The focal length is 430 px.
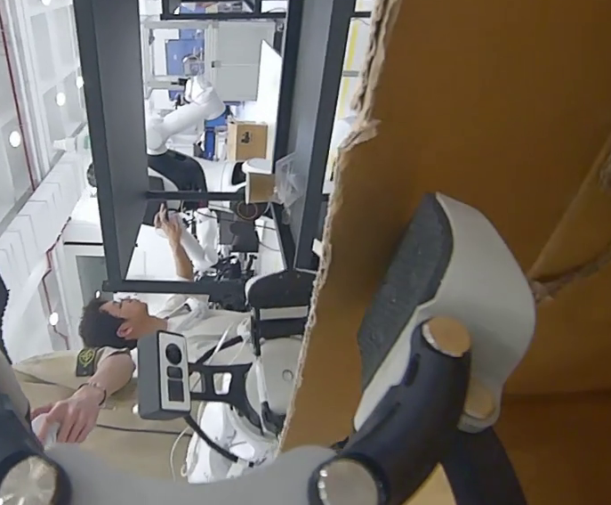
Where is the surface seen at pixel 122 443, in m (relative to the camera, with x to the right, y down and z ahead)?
(-0.330, 0.351, 0.771)

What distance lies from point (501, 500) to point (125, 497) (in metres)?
0.064

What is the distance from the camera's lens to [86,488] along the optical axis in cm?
6.3

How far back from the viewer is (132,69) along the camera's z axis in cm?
66.8

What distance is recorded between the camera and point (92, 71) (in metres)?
0.506

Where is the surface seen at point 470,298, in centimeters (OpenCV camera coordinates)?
(3.0, 0.9, 9.1)

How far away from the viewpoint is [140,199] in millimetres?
788

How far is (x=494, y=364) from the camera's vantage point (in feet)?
0.305

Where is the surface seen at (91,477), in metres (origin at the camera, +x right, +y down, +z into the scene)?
(-0.032, 0.035, 0.064)

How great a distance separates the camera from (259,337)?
1.173 ft

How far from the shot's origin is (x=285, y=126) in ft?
2.905

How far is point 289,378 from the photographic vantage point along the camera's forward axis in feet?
1.133

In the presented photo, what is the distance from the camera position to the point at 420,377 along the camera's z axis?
0.079m
